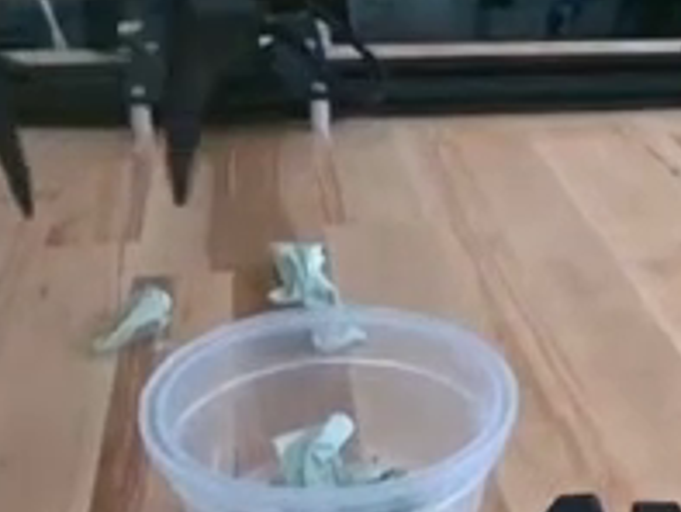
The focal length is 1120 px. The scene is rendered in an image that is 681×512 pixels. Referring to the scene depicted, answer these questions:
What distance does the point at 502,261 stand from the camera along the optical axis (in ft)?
1.728

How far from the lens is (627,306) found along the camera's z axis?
479 mm

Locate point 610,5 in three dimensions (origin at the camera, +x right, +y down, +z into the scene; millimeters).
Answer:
(778, -716, 3193)

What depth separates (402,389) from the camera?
0.362 metres

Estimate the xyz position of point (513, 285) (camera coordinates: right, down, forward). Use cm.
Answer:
(7.9, 1.3, 50.3)

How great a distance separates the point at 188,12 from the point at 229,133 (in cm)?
29.0

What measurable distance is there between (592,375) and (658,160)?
0.261 meters

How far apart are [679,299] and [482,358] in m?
0.185

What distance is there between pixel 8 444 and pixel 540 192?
317mm

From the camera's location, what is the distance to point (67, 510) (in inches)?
14.37

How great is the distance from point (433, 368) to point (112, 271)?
0.217 metres

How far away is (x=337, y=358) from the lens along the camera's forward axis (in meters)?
0.367

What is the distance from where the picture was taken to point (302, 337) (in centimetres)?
36.4

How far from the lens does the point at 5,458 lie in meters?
0.393

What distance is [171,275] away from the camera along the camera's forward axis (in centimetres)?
52.0

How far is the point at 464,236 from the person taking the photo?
1.815 ft

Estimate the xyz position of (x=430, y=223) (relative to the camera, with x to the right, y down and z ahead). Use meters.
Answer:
(0.047, -0.016, 0.568)
